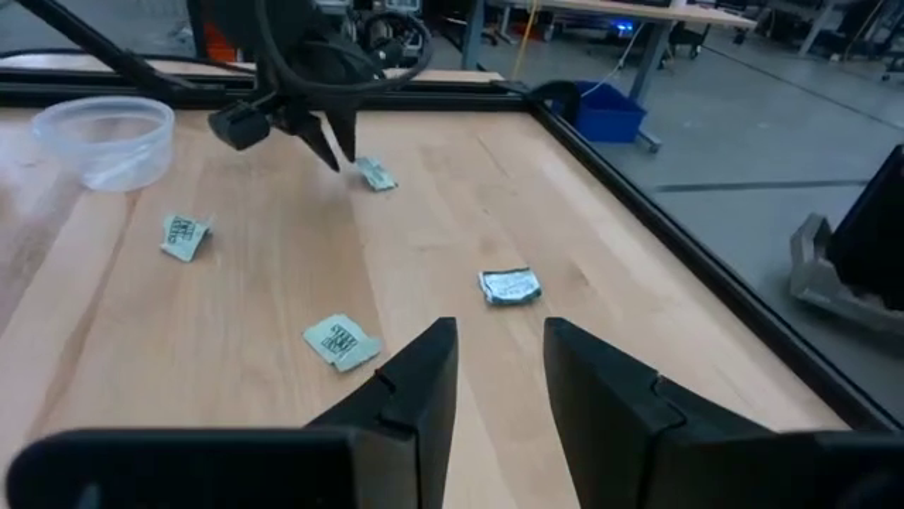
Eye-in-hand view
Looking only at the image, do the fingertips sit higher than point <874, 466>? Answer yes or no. Yes.
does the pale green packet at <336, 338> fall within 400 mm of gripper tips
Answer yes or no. Yes.
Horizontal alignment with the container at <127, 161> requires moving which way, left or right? left
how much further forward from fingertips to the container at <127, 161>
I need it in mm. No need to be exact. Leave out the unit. 315
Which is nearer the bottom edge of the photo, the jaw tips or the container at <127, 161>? The jaw tips.
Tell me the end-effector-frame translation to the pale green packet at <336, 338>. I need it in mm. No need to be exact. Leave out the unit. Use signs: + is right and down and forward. [-91, 105, 177]
